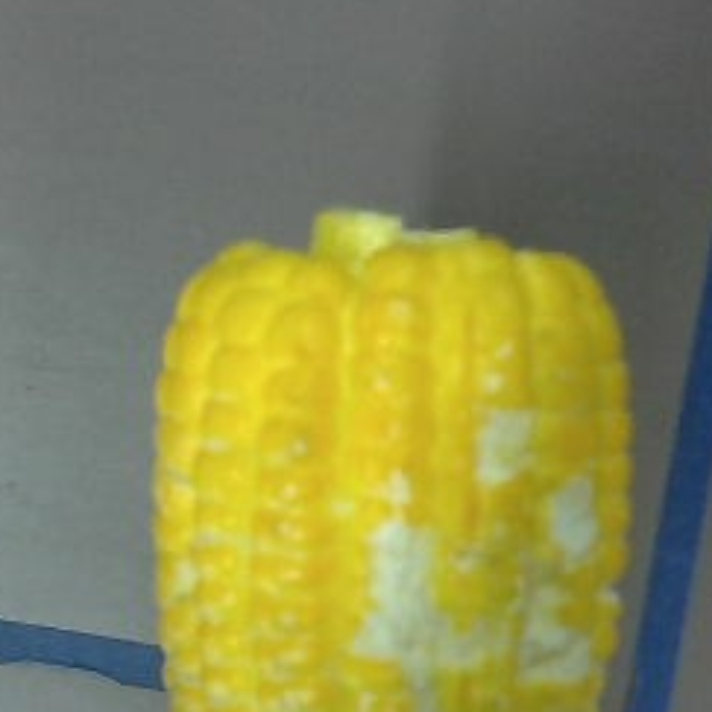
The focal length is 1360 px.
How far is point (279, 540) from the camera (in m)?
0.128
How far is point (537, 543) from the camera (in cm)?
12.9
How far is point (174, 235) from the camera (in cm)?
30.1
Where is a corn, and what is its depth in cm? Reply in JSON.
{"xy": [394, 426], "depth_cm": 12.5}
